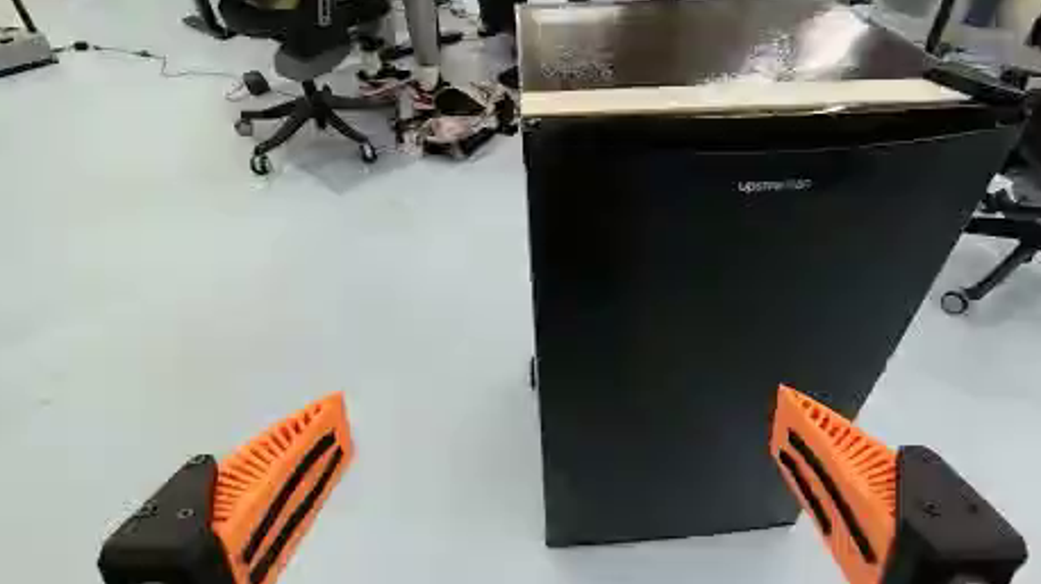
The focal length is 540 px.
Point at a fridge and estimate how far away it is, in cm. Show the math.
Pixel: (735, 319)
Endpoints: (531, 276), (944, 261)
Size in pixels = sqrt((944 - 531)^2 + (276 - 261)^2) = 413 px
Physical size: about 45.2 cm
Depth = focal length * physical size / size in pixels = 540 * 45.2 / 413 = 59.1 cm
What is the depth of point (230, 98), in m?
2.668
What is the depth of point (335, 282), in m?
1.539
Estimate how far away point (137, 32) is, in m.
3.621
